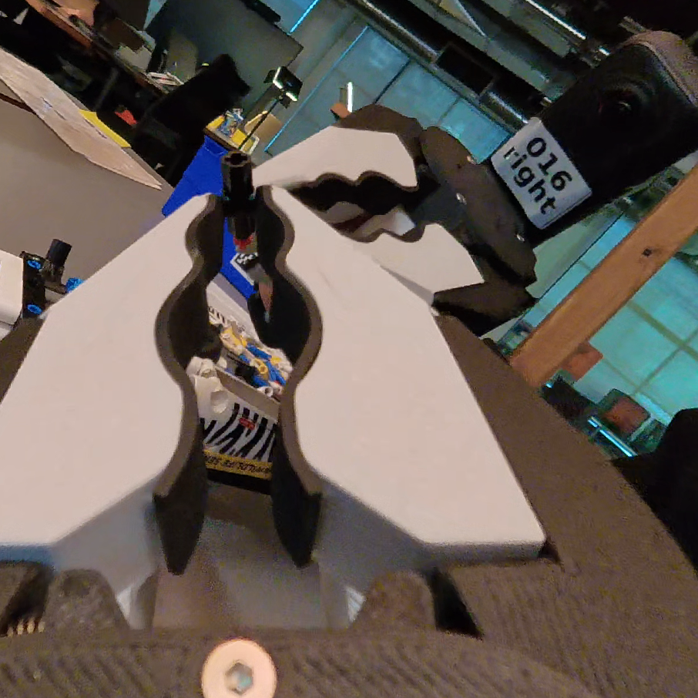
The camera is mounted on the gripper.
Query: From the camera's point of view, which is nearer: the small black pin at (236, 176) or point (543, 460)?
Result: Point (543, 460)
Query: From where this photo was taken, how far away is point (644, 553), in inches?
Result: 2.9 in
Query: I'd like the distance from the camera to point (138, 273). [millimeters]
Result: 99 mm
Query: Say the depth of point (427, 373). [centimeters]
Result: 9.0 cm
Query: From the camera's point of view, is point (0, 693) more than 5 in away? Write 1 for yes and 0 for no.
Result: 0
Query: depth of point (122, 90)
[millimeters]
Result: 2725 mm
